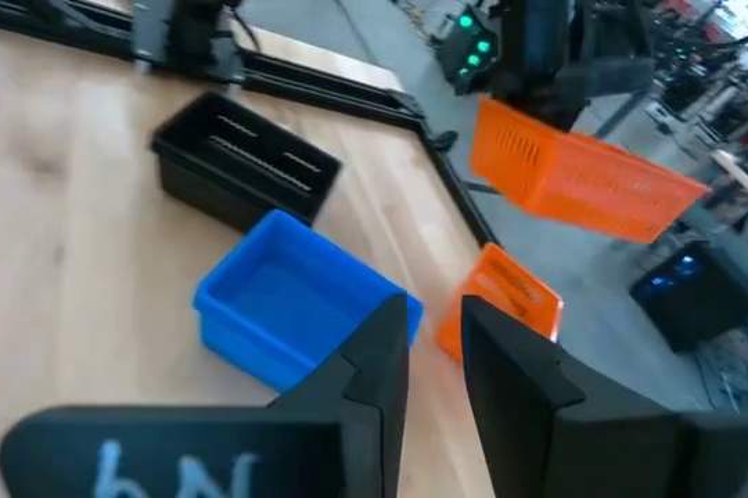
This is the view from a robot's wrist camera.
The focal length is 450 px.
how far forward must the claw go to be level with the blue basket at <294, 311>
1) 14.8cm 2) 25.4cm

2) 25.4cm

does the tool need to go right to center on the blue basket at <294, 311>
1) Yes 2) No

2) No

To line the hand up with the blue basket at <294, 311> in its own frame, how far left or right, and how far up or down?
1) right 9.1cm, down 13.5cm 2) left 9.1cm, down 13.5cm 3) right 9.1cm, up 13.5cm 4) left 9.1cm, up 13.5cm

2) left 9.1cm, down 13.5cm

